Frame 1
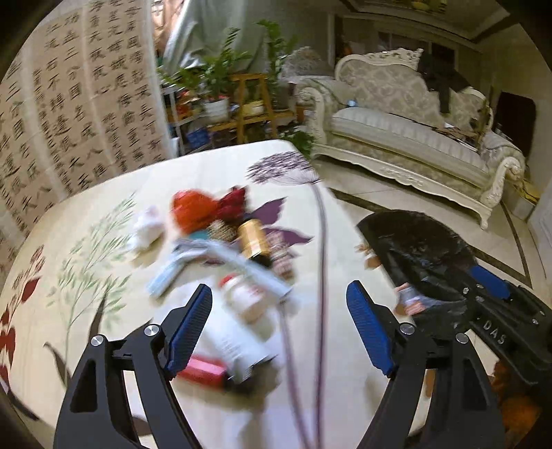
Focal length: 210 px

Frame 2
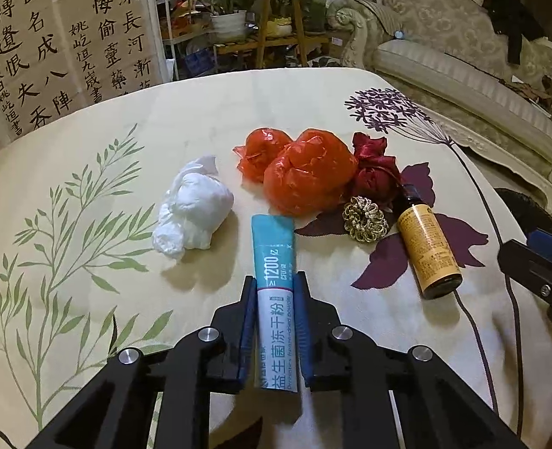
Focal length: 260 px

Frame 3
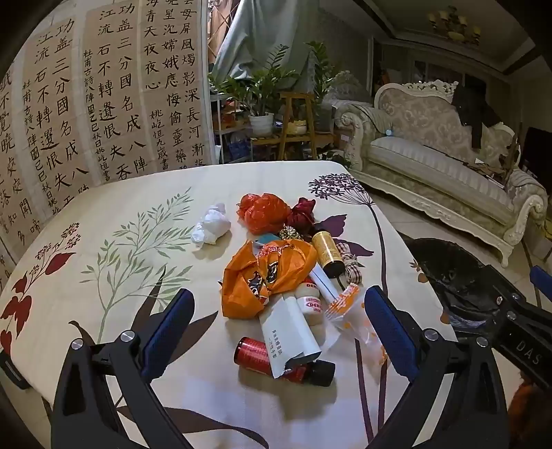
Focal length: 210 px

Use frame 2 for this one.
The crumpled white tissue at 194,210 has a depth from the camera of 5 in.
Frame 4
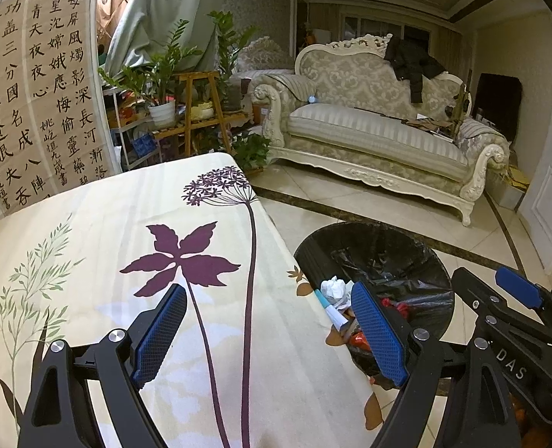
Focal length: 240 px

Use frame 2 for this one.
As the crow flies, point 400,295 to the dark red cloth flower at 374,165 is 3 in.
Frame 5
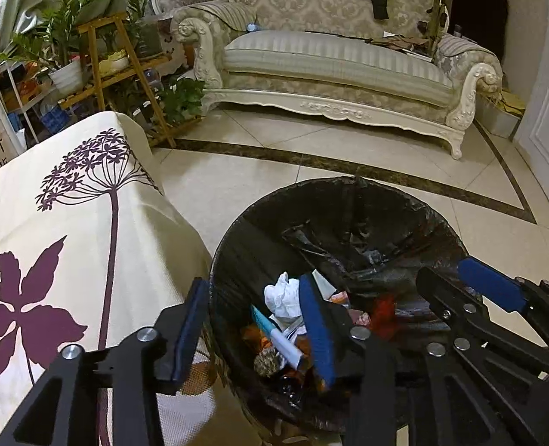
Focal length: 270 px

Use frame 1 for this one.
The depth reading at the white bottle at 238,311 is 6 in.
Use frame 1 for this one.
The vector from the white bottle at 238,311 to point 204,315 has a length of 2 in.
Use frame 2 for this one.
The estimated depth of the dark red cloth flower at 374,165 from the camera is 6 in.
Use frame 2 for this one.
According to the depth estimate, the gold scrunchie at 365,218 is 6 in from the camera.
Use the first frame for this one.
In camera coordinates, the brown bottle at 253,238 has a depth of 8 in.
